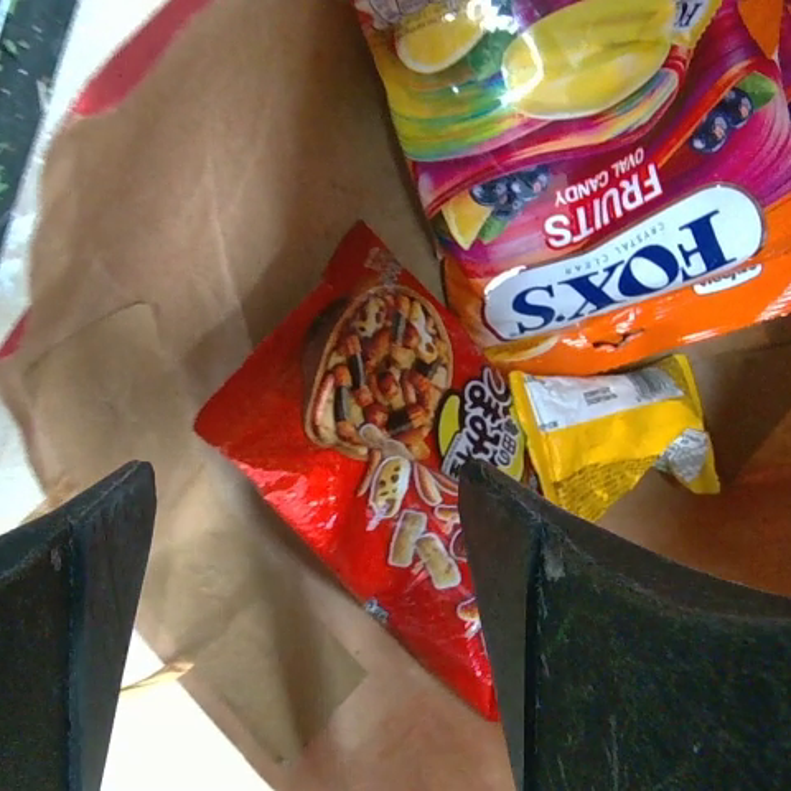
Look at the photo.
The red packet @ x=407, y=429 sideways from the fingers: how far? right: 3.2 centimetres
